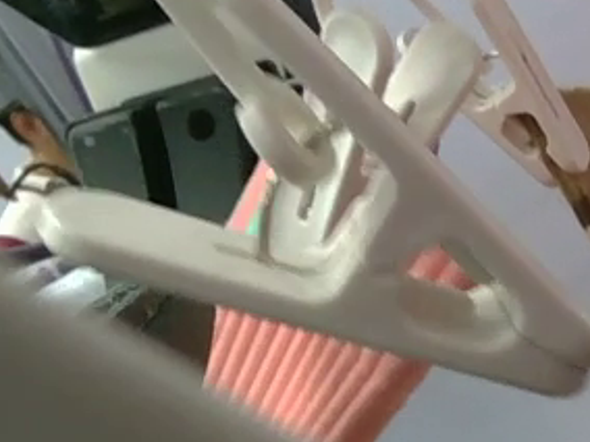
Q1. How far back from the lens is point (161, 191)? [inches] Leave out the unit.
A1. 9.4

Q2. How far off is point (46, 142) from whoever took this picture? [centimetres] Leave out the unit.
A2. 83.7

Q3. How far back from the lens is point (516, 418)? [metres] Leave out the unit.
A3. 0.774

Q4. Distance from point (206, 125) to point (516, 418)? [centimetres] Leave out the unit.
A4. 61.8

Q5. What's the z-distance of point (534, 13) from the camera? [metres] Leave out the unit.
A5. 0.600

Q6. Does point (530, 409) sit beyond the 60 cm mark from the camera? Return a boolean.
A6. True

